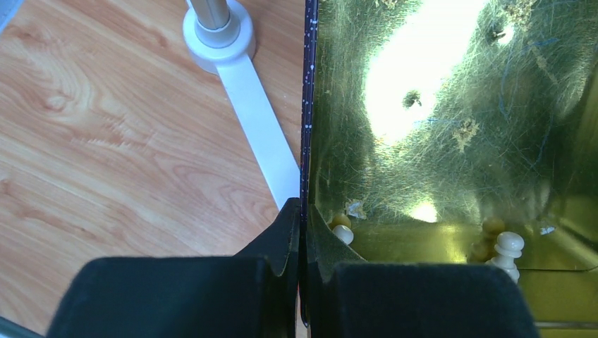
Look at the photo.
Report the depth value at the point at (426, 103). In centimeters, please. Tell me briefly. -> The camera sees the point at (426, 103) at a depth of 14.1 centimetres.
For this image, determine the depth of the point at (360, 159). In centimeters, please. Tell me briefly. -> The point at (360, 159) lies at roughly 15.0 centimetres from the camera.
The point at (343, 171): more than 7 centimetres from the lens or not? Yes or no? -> Yes.
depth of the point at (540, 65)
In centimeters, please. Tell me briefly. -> In camera coordinates, the point at (540, 65) has a depth of 13.5 centimetres.
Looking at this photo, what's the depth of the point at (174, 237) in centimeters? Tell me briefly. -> Along the camera's viewing axis, the point at (174, 237) is 25.5 centimetres out.
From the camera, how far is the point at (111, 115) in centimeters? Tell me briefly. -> The range from the camera to the point at (111, 115) is 25.6 centimetres.
